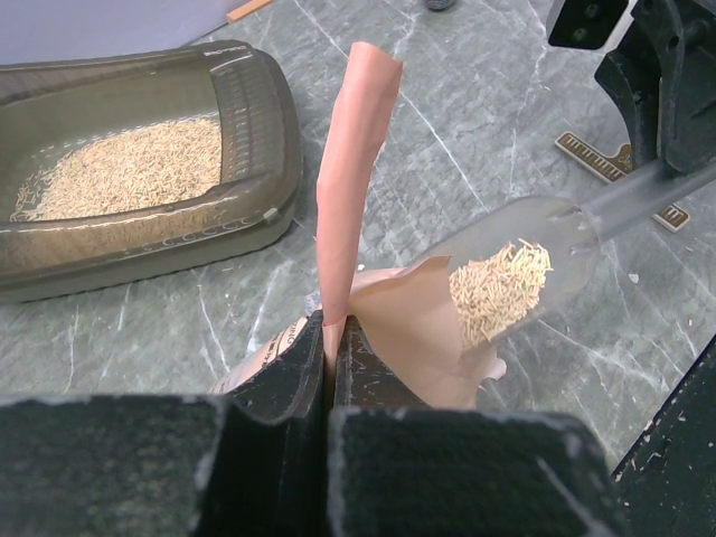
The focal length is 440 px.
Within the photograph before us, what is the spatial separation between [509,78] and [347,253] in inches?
20.60

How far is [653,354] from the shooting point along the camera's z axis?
13.82 inches

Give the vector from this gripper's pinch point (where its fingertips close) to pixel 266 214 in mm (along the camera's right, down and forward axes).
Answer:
(-71, -66, 225)

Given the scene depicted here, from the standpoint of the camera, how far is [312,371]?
0.307ft

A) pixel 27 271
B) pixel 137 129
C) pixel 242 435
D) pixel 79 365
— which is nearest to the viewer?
pixel 242 435

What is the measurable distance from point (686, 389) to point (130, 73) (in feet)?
2.015

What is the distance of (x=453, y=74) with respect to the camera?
0.549 meters

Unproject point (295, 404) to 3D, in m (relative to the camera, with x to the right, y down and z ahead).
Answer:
(-0.010, 0.023, 0.076)

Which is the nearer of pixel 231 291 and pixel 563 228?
pixel 563 228

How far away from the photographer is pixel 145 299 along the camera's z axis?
41.6 centimetres

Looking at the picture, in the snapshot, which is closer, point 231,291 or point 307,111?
point 231,291

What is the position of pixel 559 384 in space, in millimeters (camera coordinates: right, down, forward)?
(161, 90, 345)

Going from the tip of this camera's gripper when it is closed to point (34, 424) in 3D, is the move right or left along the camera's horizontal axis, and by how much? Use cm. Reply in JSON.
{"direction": "left", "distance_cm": 1.9}

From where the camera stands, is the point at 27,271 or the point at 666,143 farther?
the point at 27,271

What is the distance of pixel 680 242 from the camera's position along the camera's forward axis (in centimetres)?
40.1

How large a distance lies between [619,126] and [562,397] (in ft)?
1.059

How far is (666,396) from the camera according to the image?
0.334 meters

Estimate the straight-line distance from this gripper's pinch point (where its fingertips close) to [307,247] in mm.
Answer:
289

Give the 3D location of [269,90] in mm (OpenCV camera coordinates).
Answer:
(-88, -183, 440)

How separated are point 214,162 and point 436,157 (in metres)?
0.247

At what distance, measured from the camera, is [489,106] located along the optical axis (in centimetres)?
51.4

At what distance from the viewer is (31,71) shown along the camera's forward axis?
0.453m

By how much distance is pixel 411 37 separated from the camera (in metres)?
0.596

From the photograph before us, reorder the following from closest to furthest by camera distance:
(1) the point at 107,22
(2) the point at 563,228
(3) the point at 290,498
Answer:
(3) the point at 290,498
(2) the point at 563,228
(1) the point at 107,22

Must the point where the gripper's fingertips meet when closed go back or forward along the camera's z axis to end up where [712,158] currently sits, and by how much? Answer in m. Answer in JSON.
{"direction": "forward", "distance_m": 0.067}

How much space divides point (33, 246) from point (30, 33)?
1.145 feet

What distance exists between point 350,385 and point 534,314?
0.165m
